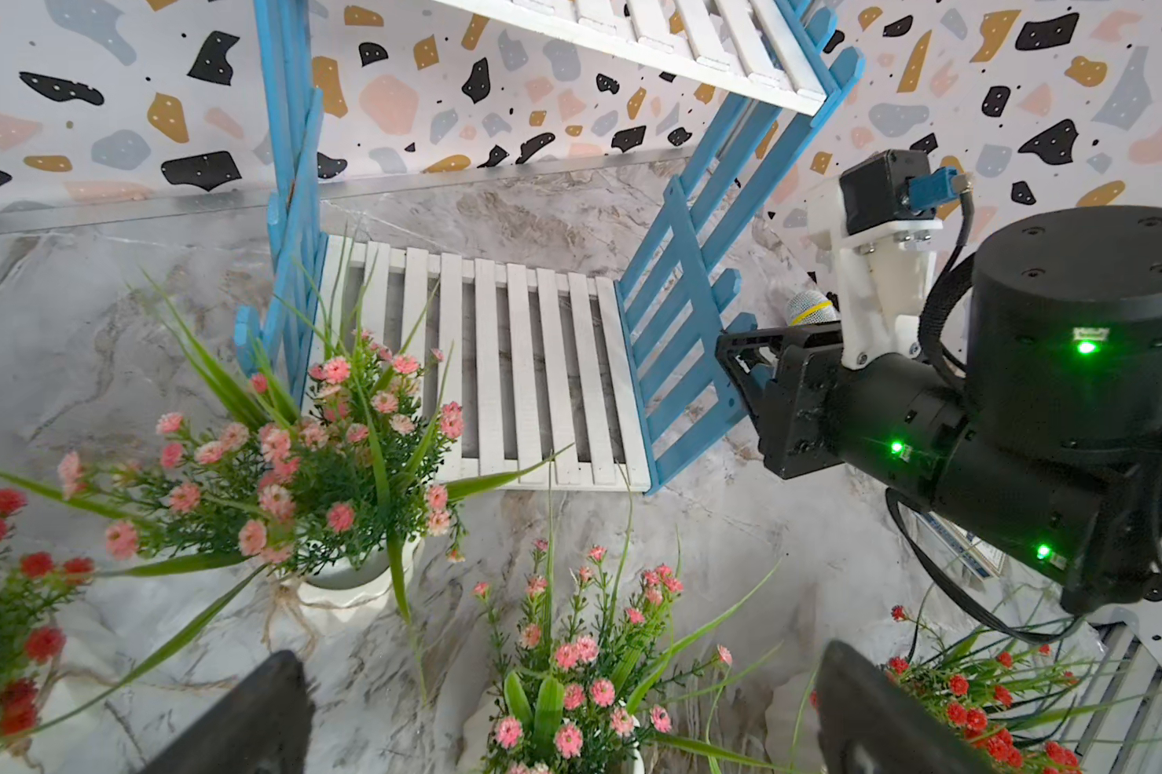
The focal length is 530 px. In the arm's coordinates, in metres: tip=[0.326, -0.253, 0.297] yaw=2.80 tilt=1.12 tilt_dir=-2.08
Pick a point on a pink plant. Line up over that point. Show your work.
Pink plant: at (254, 533)
Spot straight below the gripper: (405, 747)
Offset right in the picture ≈ -0.086 m
Offset up in the picture ≈ 0.062 m
Picture right, in the arm's axes = (cos(yaw), sin(yaw)) = (cos(2.80), sin(2.80)) = (-0.942, 0.335)
Picture up, in the arm's axes = (-sin(yaw), cos(yaw)) = (-0.335, -0.942)
Move = offset right × picture right + offset up × picture up = -0.086 × (-0.942, 0.335) + 0.062 × (-0.335, -0.942) = (0.060, -0.087) m
Target = tip + move = (0.326, -0.253) + (0.060, -0.087) = (0.386, -0.340) m
Length of the move = √(0.060² + (-0.087)²) = 0.106 m
Lined up before the move (within 0.02 m)? 0.106 ≥ 0.02, so no
